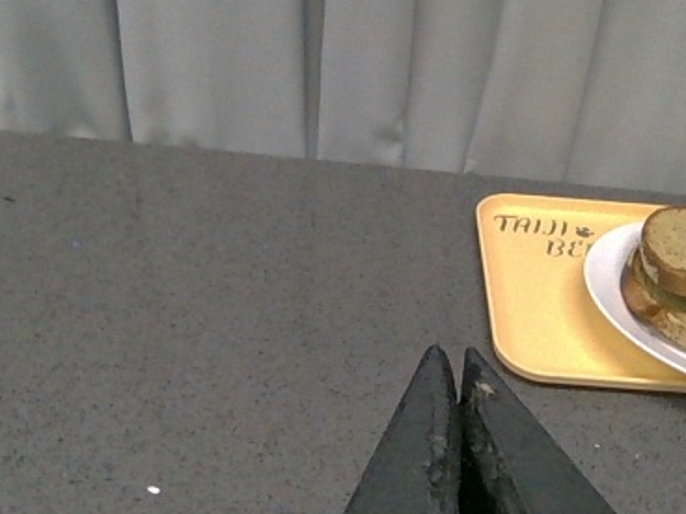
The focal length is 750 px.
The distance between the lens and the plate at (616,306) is 51.0 centimetres.
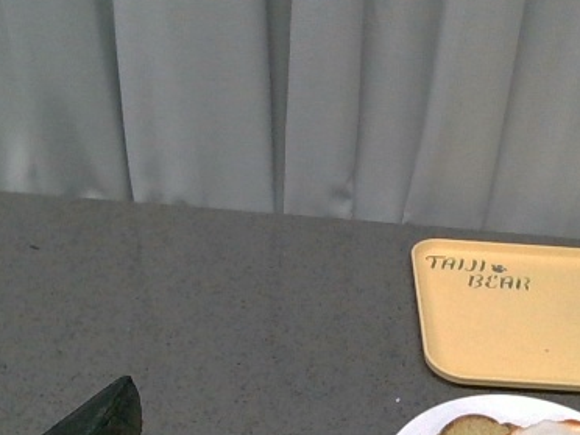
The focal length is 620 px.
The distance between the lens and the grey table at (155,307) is 58.5 centimetres.
